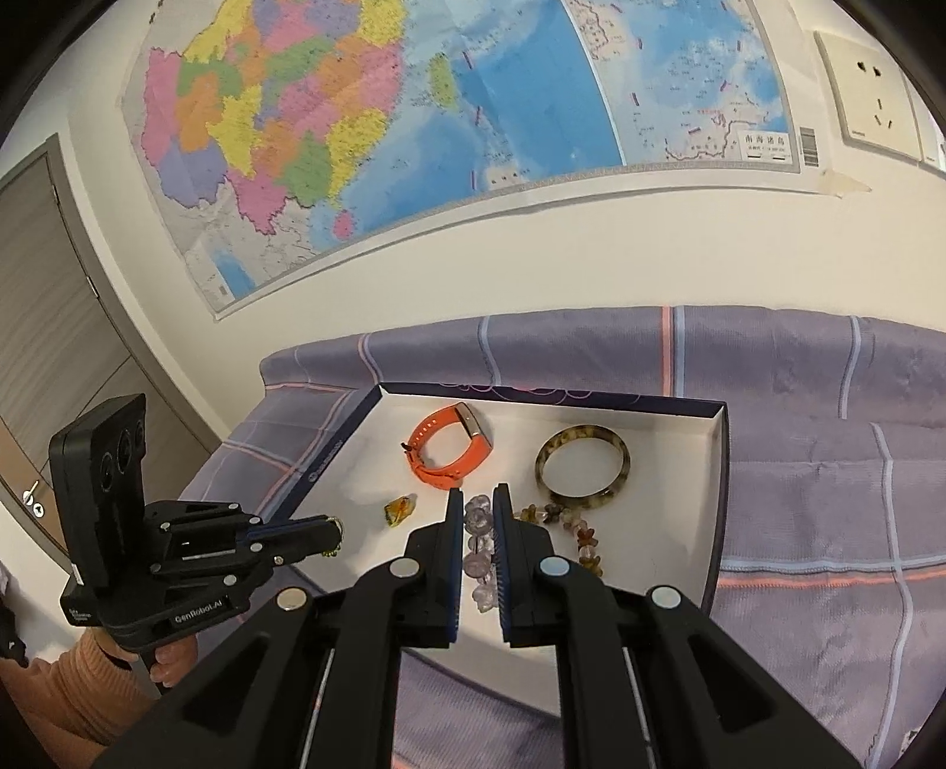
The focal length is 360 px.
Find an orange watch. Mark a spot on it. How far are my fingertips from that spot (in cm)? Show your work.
Where the fingertips would meet: at (478, 509), depth ≈ 12.9 cm
Orange watch: at (448, 476), depth ≈ 24.4 cm
Ahead = object depth − fingertip depth = 24.4 − 12.9 = 11.5 cm
Right of the fingertips ≈ -1.9 cm
Down from the fingertips ≈ 0.9 cm
Total distance = √(ahead² + right² + down²) = √(11.5² + (-1.9)² + 0.9²) = 11.7 cm
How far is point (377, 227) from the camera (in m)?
0.315
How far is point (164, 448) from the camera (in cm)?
103.8
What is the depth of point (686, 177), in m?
0.177
